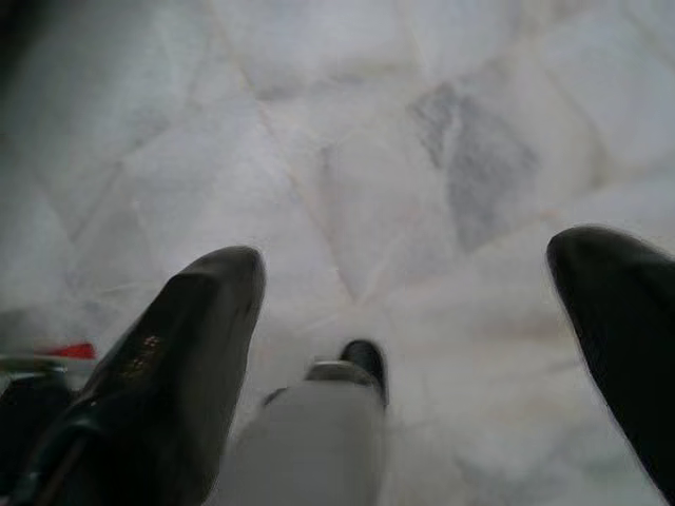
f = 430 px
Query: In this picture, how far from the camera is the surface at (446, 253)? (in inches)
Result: 25.5
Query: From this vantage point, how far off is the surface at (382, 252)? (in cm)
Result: 65.4
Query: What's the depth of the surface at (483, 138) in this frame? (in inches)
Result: 25.9
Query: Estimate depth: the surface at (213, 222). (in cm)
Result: 68.7
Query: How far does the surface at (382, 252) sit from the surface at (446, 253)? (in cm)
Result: 9.6
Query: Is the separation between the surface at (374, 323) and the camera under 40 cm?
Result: Nope.
